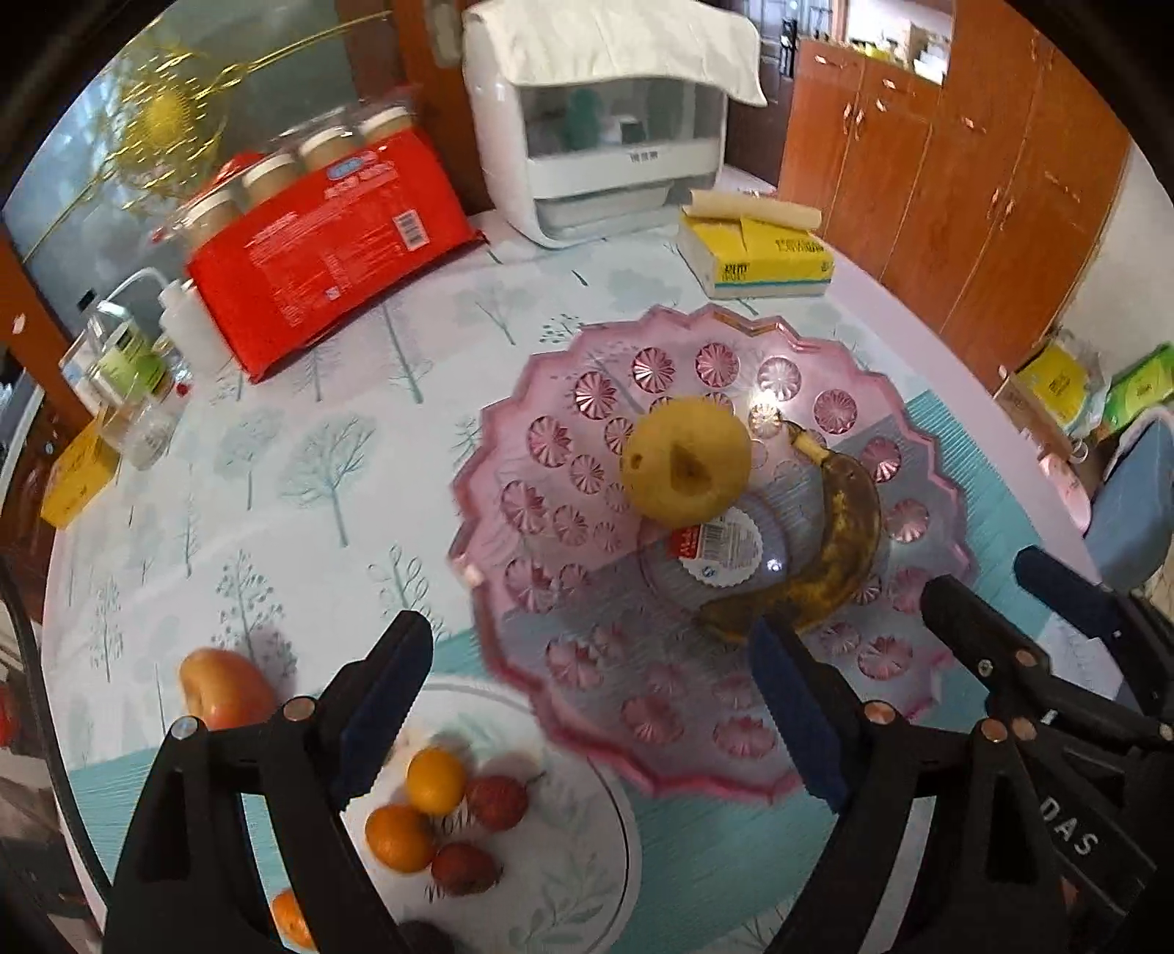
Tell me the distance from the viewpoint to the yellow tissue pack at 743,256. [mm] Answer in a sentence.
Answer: The camera is 339 millimeters from the yellow tissue pack at 743,256.
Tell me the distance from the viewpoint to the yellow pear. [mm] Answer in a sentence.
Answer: The camera is 228 millimeters from the yellow pear.
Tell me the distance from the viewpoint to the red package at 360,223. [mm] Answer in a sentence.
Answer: The camera is 336 millimeters from the red package at 360,223.
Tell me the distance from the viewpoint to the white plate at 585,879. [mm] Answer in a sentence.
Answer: The camera is 171 millimeters from the white plate at 585,879.
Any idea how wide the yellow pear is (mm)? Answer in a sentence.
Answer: I'd say 69 millimeters.
